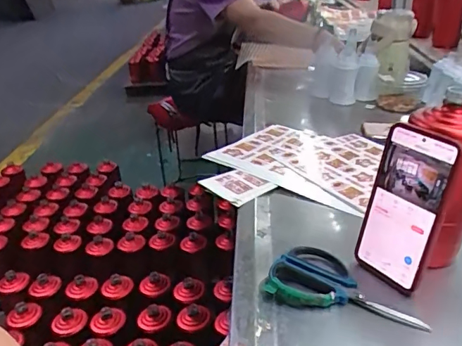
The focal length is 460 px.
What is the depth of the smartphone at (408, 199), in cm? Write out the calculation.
Edge pixels: (428, 131), (385, 282)
Real size parallel to the image plane ~ 16.7 cm
Apparent size = sqrt((428 - 385)**2 + (282 - 131)**2) = 157 px
Distance from the camera = focal length * real size / apparent size = 460 * 16.7 / 157 = 48.9 cm
